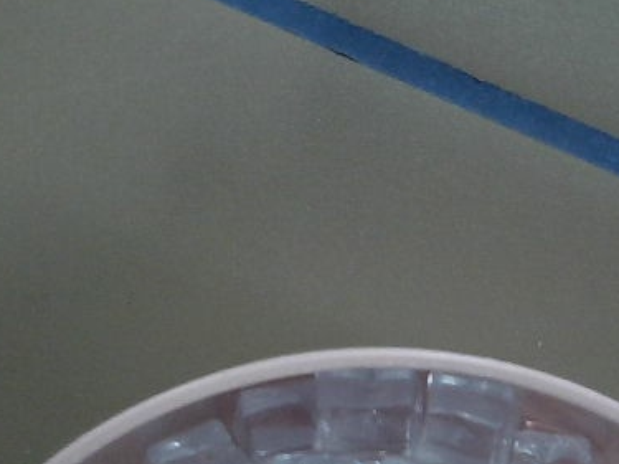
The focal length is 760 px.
From the camera, how far is the surface at (261, 9) in centimeters? Tell me briefly.
About 23.4 centimetres from the camera.
I'm wondering how far the surface at (377, 7) is from the surface at (360, 76). Give it in centimeters. Tell me briefly.
About 2.1 centimetres.
distance from camera to the surface at (170, 352) in centimeters? Answer in a sentence.
That's 24.1 centimetres.
What depth would a depth sensor at the camera report for the surface at (377, 7) in centimeters? Tell me briefly.
About 23.3 centimetres from the camera.
Estimate the camera's range to the surface at (387, 131). Give it in centimeters. Answer in a sentence.
It's about 23.5 centimetres away.
Can you tell how far the surface at (71, 307) is from the camera in centimeters? Tell me briefly.
24.1 centimetres from the camera.
